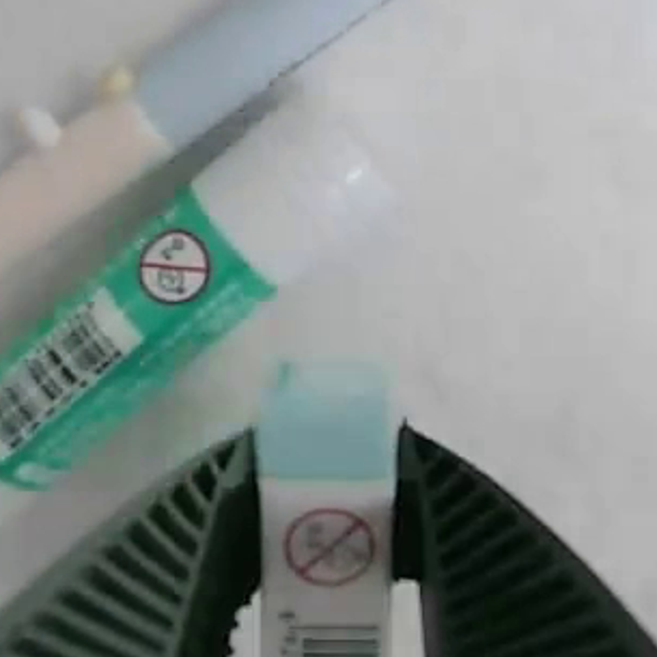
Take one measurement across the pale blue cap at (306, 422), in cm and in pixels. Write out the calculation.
True size ≈ 1.7 cm
Endpoints: (257, 422), (395, 422)
Size in pixels = 395 - 257 = 138 px
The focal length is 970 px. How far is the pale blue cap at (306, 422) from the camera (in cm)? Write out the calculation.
Depth = focal length · true size / size in pixels = 970 · 1.7 / 138 = 11.9 cm
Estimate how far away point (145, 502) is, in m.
0.113
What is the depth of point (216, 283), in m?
0.138
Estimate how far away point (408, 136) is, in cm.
15.0
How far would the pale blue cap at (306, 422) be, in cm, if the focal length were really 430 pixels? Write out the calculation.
Depth = focal length · true size / size in pixels = 430 · 1.7 / 138 = 5.3 cm
